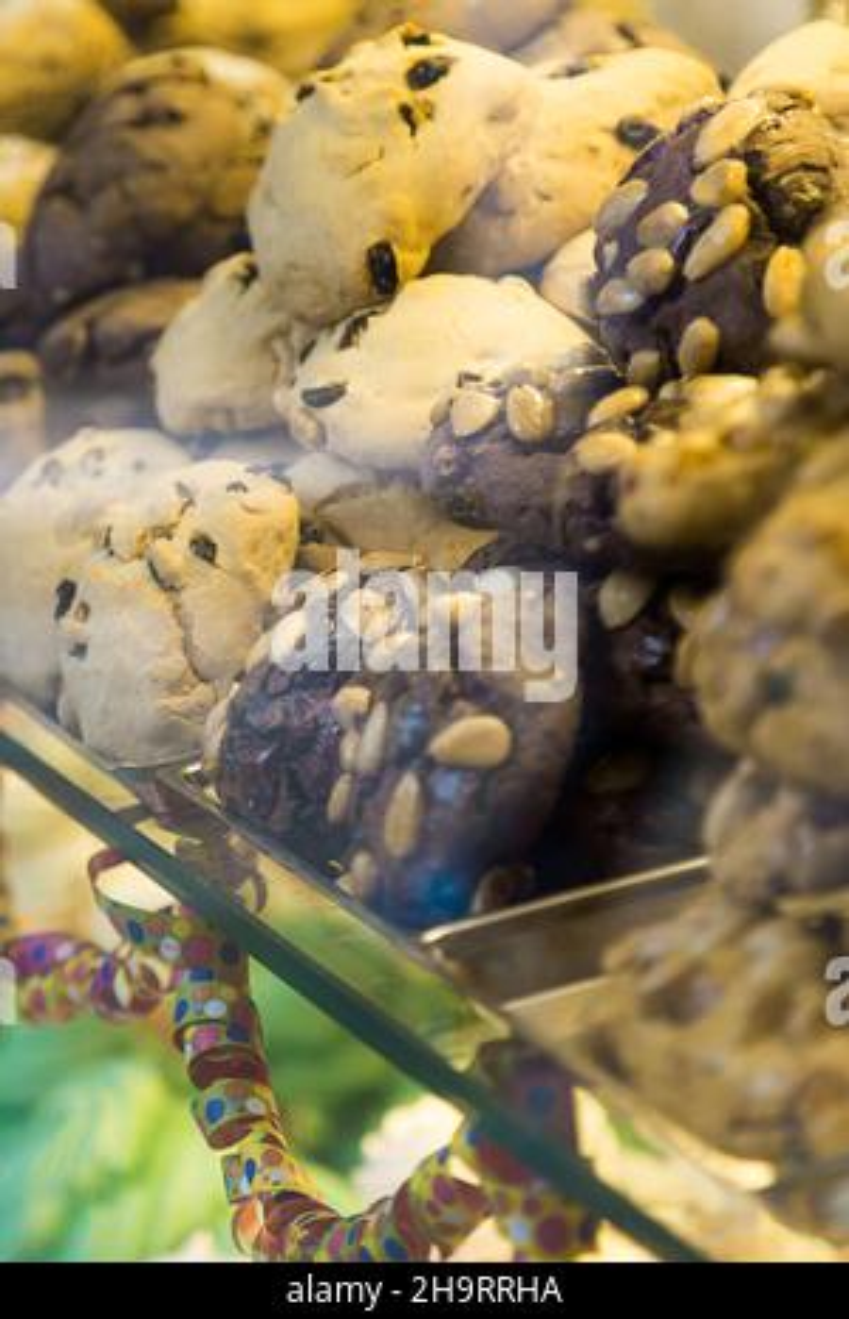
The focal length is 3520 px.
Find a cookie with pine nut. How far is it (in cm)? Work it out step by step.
Pixel: (389, 751)
Endpoints: (256, 655), (527, 844)
Size in pixels = √((527 - 256)² + (844 - 655)²) = 330 px
Physical size ≈ 7.7 cm
Depth = focal length · physical size / size in pixels = 3520 · 7.7 / 330 = 82.1 cm
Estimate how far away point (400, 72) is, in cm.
97.2
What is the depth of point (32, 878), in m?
1.164
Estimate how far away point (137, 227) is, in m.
1.162
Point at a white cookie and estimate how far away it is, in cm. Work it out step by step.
Pixel: (414, 363)
Endpoints: (290, 428), (541, 298)
Size in pixels = √((541 - 290)² + (428 - 298)²) = 283 px
Physical size ≈ 7.6 cm
Depth = focal length · physical size / size in pixels = 3520 · 7.6 / 283 = 94.5 cm
